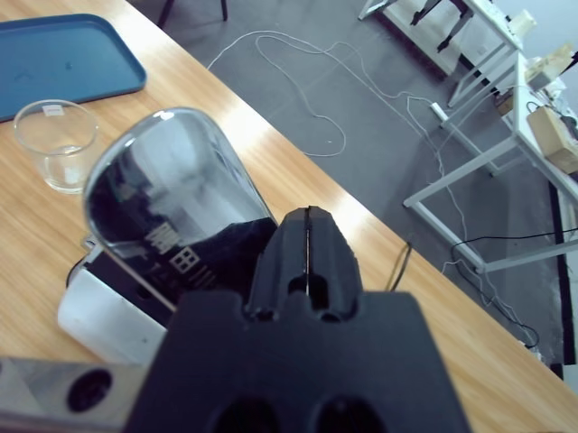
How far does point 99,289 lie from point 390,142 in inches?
87.37

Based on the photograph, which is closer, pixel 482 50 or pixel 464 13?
pixel 464 13

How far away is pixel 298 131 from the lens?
5.445 feet

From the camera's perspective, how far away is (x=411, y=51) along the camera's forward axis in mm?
2973

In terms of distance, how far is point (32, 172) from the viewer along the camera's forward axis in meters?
0.310

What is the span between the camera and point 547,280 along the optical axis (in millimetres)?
2356

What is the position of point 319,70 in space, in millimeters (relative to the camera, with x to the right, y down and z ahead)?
(172, -1198, 2018)

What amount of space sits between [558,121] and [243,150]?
162.6 centimetres

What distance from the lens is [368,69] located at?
7.782ft

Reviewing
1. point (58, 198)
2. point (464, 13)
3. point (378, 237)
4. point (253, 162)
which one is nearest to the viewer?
point (58, 198)

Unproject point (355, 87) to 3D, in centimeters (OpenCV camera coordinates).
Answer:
(47.3, -114.0, 215.3)

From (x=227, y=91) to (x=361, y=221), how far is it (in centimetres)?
35.0

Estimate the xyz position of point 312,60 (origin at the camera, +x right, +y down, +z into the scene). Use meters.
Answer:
(0.125, -1.282, 2.031)

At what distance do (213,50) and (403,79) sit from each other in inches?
73.13

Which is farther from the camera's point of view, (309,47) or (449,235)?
(309,47)

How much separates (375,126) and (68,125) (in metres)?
2.055

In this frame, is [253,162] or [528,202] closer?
[253,162]

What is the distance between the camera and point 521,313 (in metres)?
1.962

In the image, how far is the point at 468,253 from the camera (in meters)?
1.840

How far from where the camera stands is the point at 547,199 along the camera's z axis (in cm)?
306.9

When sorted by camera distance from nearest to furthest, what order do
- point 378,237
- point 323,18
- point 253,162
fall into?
1. point 253,162
2. point 378,237
3. point 323,18

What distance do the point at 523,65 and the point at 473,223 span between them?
115.4 cm

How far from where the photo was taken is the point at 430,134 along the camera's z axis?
7.831ft
